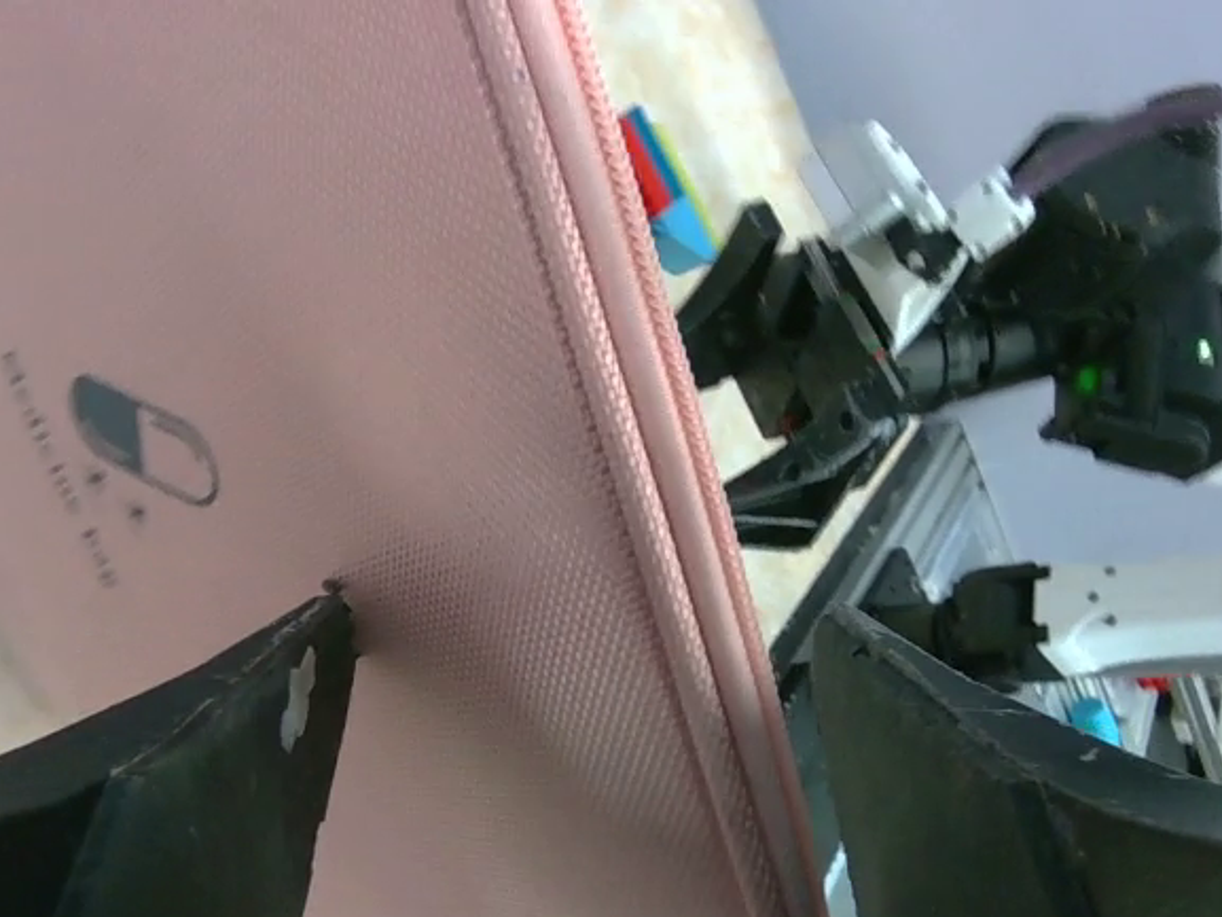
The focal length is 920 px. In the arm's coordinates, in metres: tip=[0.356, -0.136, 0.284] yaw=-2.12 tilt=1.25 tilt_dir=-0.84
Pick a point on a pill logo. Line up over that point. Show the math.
Pill logo: pixel (145, 439)
Spot straight below the gripper: (101, 701)
Offset right in the image ≈ -0.053 m (measured in the arm's xy plane; from this camera angle, the point appears right of the landing spot)
Offset up in the image ≈ 0.035 m
Image right, in the arm's axes = (cos(yaw), sin(yaw)) = (cos(-2.12), sin(-2.12)) = (-0.522, -0.853)
Image up, in the arm's axes = (-sin(yaw), cos(yaw)) = (0.853, -0.522)
Move = offset right · image right + offset up · image up = -0.053 · (-0.522, -0.853) + 0.035 · (0.853, -0.522) = (0.058, 0.027) m
New position = tip + move = (0.356, -0.136) + (0.058, 0.027) = (0.414, -0.109) m
Distance to move = √(0.058² + 0.027²) = 0.064 m
Already lined up (within 0.02 m)? 0.064 ≥ 0.02, so no
